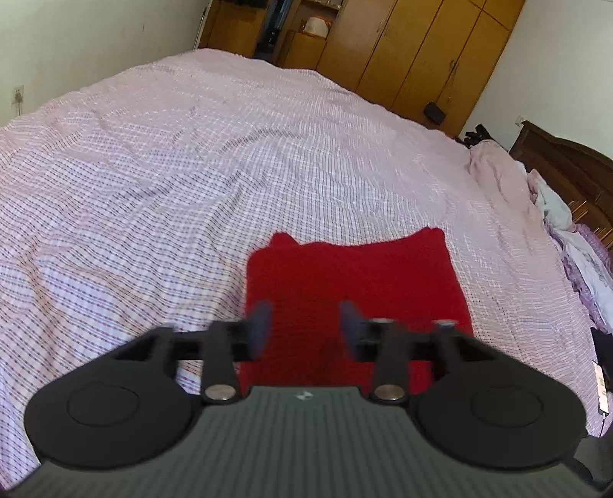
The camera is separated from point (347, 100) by 4 feet.
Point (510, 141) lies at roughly 6 feet from the camera.
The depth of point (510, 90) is 6 feet.
